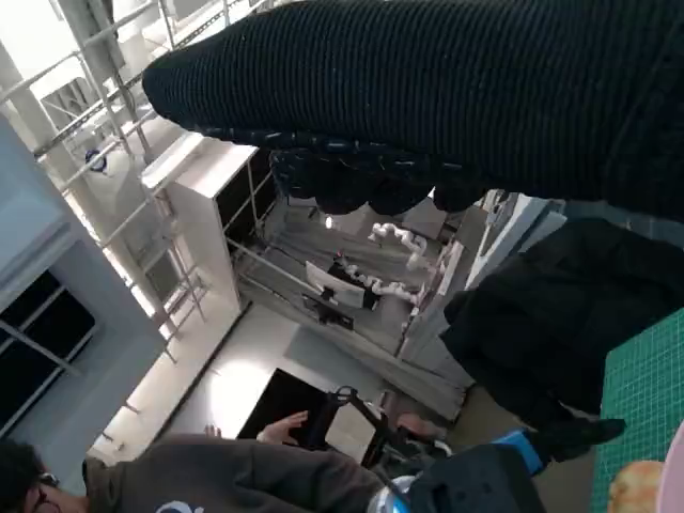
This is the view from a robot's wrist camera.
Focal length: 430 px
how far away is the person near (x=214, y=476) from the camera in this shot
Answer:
Approximately 0.675 metres.
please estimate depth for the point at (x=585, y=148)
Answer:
Approximately 0.058 metres.
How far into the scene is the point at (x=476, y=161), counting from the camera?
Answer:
Roughly 0.065 metres.
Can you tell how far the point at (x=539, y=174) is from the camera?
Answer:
Its depth is about 0.062 metres.
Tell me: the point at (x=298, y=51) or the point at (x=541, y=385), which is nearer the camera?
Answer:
The point at (x=298, y=51).
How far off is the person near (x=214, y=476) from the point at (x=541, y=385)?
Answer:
About 0.684 metres, straight-line.
